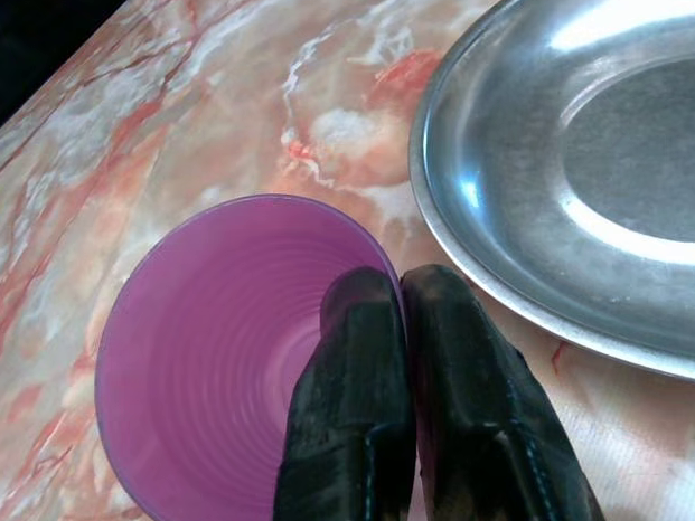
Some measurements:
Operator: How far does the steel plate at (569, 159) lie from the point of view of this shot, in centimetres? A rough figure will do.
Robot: Somewhere near 18 cm.
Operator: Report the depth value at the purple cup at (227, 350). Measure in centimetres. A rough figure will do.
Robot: About 15 cm.
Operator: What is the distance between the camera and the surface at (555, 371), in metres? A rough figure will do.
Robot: 0.15 m or so.
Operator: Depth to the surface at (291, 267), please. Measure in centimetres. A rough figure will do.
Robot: About 15 cm from the camera.
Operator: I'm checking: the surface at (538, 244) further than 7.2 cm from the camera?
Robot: yes
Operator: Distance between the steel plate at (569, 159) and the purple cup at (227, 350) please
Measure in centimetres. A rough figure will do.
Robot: Looks like 15 cm.
